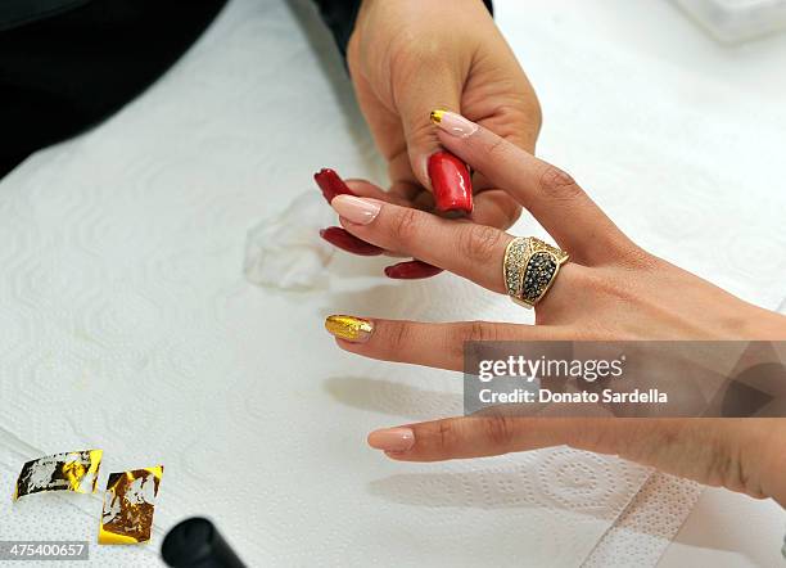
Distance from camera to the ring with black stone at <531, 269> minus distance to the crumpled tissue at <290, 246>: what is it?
-9.6 cm
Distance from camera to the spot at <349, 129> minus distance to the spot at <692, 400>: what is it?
18.2 cm
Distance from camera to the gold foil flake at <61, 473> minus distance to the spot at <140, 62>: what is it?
-15.0 cm
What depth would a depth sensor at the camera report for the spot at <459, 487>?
53.1 cm
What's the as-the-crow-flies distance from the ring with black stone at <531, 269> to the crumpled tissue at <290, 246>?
14.1 cm
